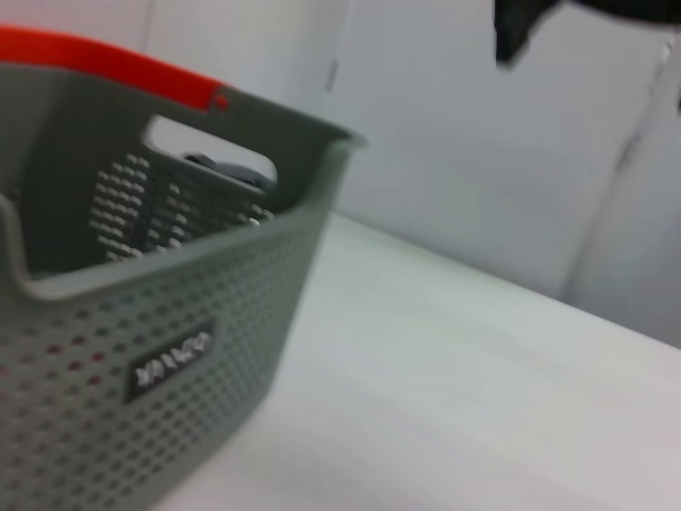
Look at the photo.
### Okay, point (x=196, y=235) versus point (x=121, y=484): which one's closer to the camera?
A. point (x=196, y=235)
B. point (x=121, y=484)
B. point (x=121, y=484)

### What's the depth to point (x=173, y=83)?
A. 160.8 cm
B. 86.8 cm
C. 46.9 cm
C. 46.9 cm

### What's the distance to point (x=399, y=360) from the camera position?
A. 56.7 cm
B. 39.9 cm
A. 56.7 cm

